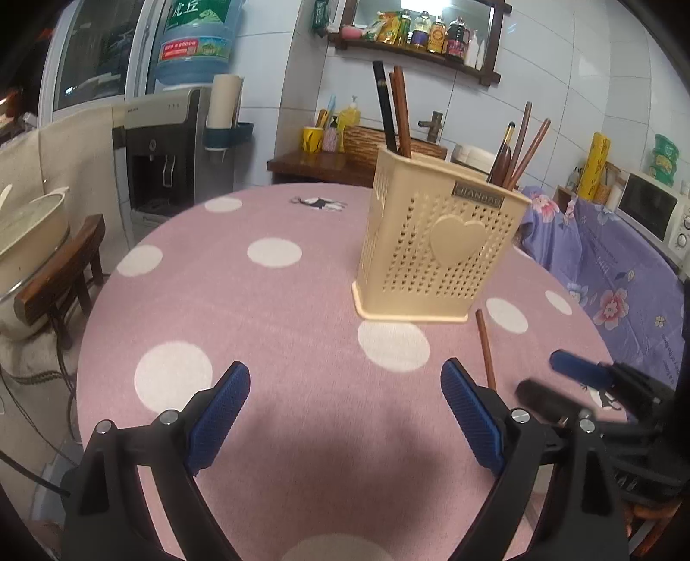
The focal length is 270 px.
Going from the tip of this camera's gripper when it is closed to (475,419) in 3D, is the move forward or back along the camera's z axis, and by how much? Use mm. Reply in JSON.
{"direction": "back", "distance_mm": 55}

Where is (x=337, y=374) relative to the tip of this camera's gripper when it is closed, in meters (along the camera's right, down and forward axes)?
(-0.007, 0.032, 0.071)

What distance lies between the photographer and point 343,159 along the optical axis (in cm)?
91.8

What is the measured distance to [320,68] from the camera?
86.5 centimetres

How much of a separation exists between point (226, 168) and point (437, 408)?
37.65 inches

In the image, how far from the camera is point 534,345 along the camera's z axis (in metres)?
0.269

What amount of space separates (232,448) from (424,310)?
0.214 meters

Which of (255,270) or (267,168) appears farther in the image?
(267,168)

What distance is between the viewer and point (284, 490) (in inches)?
4.83

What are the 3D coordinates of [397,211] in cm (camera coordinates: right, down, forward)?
(3.8, -5.8, 18.8)

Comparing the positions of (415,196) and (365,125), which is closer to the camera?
(415,196)

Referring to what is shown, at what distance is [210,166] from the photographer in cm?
70.4

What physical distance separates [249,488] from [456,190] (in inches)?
9.80

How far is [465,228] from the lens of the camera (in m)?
0.200

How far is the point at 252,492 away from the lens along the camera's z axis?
0.384 feet

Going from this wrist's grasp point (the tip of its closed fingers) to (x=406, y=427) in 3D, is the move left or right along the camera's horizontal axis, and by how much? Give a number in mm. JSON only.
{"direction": "right", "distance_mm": 45}

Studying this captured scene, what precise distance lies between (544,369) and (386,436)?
0.716 feet

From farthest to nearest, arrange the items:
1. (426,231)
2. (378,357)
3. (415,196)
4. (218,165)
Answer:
(218,165), (378,357), (426,231), (415,196)

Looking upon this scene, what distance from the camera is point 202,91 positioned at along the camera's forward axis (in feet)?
1.629

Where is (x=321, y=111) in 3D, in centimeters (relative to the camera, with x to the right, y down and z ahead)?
(-10.9, -79.5, 98.4)

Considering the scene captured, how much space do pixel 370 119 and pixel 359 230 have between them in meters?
0.902

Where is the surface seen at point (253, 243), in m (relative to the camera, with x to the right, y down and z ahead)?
(-0.122, -0.061, 0.334)

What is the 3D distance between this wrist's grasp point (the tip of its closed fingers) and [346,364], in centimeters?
8.6

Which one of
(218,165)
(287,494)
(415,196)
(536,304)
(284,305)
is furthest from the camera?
(218,165)

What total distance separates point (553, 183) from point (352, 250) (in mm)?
1328

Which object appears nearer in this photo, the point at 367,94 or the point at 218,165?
the point at 218,165

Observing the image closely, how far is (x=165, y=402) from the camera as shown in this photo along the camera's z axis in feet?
0.481
